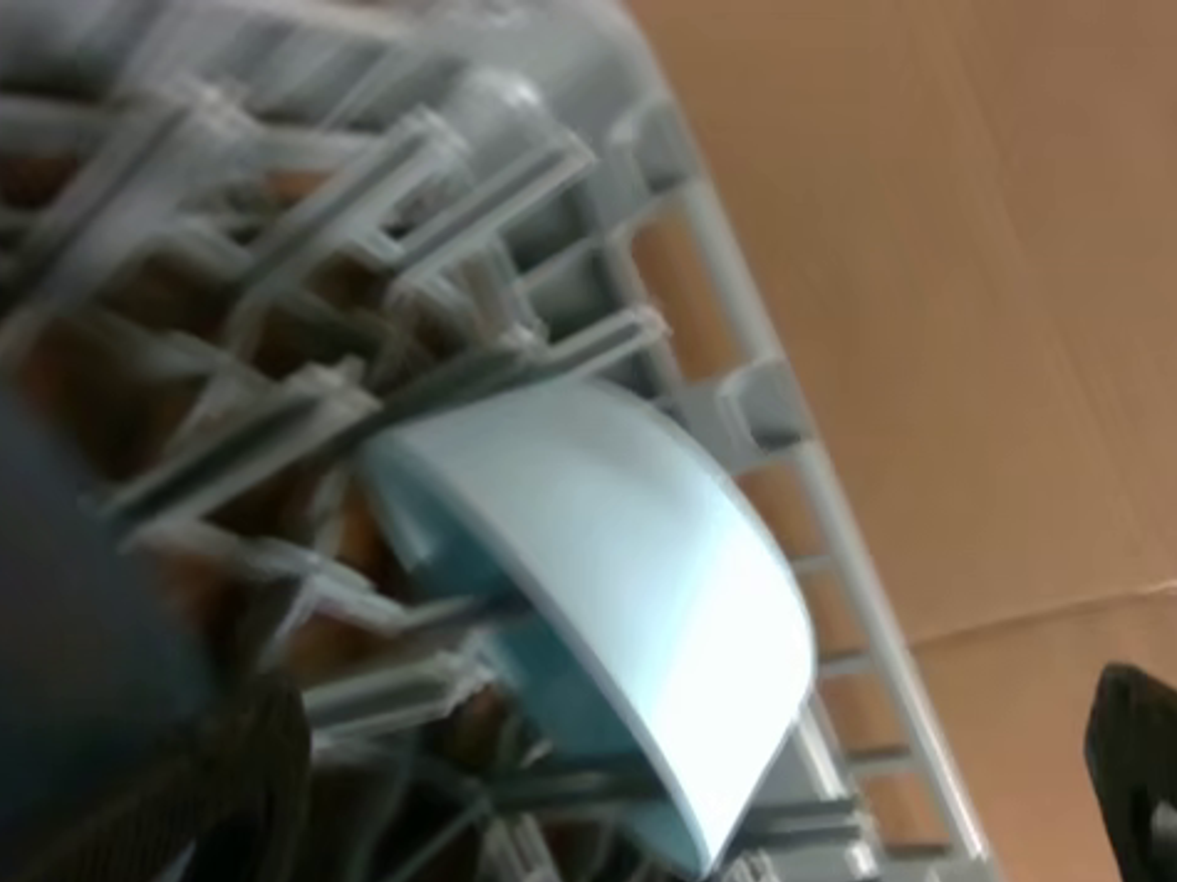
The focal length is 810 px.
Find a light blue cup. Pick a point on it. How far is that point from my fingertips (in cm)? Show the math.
Where the fingertips would meet: pixel (701, 736), depth ~ 9.5 cm
Light blue cup: pixel (553, 496), depth ~ 15.8 cm
Ahead = object depth - fingertip depth = 15.8 - 9.5 = 6.3 cm
Right of the fingertips ~ -2.9 cm
Down from the fingertips ~ -2.4 cm
Total distance = sqrt(ahead**2 + right**2 + down**2) = sqrt(6.3**2 + (-2.9)**2 + (-2.4)**2) = 7.3 cm
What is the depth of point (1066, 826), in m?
0.422
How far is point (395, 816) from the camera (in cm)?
20.0
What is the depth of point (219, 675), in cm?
19.0
